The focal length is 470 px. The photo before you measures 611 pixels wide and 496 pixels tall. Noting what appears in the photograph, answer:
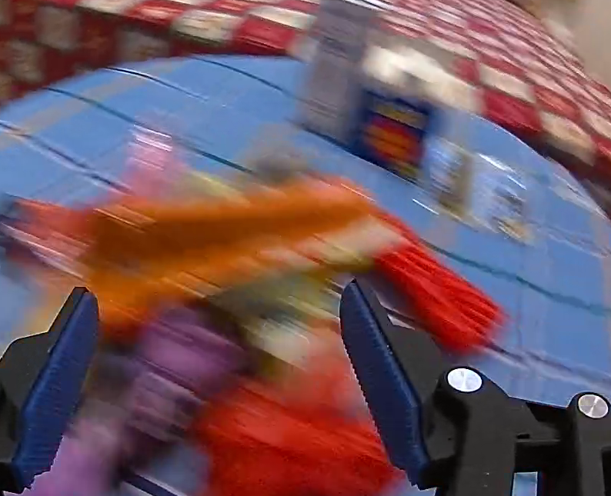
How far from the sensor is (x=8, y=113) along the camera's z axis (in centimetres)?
34.1

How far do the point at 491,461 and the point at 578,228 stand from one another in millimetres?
402

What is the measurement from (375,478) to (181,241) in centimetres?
12.6

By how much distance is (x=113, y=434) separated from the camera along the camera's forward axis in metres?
0.156

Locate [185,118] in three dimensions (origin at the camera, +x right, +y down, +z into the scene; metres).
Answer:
(-0.105, -0.114, 0.397)

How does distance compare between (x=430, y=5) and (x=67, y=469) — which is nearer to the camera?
(x=67, y=469)

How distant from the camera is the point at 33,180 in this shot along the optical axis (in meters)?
0.288

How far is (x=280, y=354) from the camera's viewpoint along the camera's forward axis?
7.79 inches

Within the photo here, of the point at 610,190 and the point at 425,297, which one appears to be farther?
the point at 610,190

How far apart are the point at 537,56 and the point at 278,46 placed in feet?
2.358

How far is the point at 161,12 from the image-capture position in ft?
2.235

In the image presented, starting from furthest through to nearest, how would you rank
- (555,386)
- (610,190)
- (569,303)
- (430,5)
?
(430,5) → (610,190) → (569,303) → (555,386)

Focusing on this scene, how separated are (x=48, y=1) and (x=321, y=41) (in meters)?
0.628

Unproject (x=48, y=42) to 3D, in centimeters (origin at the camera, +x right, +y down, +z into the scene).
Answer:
(-48.1, -38.4, 74.4)

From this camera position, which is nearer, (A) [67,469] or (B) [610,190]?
(A) [67,469]

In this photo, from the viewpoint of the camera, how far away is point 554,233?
0.380 m

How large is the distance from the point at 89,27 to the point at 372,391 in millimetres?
827

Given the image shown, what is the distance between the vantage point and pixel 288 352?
19.8 centimetres

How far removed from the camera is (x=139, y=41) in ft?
2.279

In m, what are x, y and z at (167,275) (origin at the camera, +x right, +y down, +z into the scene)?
(-0.054, 0.012, 0.183)

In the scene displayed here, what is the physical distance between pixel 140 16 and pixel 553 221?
2.189 feet

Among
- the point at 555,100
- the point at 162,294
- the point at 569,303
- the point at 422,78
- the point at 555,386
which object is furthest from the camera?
the point at 555,100

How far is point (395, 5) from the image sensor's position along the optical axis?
1.055 m
